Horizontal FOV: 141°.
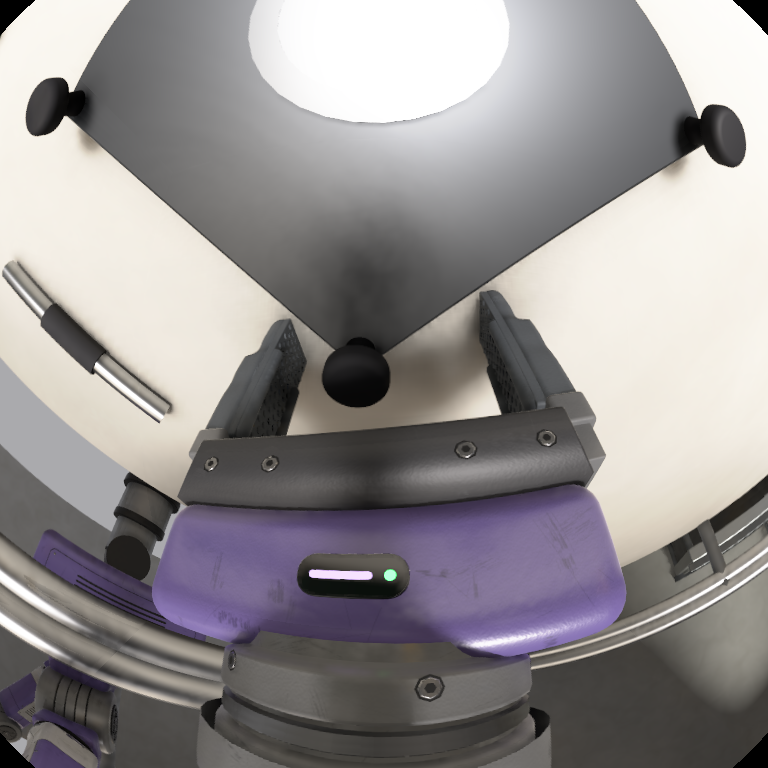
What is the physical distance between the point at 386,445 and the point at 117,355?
0.214 metres

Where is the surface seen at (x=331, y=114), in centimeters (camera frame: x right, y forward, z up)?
(-1.8, 7.7, 9.1)

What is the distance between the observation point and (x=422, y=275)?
119 mm

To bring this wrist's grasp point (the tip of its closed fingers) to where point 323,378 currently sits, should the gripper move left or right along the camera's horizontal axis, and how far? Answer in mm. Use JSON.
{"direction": "left", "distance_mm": 25}

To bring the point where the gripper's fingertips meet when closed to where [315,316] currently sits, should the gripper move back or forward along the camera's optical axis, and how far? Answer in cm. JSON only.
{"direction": "back", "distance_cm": 1.9}

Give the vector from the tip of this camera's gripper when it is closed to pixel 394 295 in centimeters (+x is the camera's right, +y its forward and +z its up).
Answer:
(0.3, -2.6, 0.9)

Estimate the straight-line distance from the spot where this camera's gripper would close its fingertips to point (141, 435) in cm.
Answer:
24.4

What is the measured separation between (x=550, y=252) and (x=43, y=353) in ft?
1.274

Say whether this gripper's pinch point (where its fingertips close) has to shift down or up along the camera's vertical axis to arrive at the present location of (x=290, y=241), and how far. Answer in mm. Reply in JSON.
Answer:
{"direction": "up", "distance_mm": 28}

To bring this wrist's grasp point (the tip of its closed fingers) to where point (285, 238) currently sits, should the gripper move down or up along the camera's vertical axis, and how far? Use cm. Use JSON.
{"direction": "up", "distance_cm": 2.9}

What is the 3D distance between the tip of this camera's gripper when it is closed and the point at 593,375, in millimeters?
133

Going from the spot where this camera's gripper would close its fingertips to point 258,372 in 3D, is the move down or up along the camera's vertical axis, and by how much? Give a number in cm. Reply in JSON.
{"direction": "down", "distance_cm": 2.3}

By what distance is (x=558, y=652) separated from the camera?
55.9 cm

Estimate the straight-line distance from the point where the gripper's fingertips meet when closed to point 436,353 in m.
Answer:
0.030

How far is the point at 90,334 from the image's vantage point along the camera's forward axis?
0.495ft

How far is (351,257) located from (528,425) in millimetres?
90

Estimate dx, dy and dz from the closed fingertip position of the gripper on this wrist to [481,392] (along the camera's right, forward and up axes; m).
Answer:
(0.056, 0.026, -0.033)

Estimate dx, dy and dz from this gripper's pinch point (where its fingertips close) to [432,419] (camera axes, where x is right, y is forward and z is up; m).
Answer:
(0.029, 0.042, -0.050)

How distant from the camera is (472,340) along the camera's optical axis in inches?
6.08

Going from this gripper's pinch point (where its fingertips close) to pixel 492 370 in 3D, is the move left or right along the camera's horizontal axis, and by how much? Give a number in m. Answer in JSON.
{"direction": "right", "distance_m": 0.045}
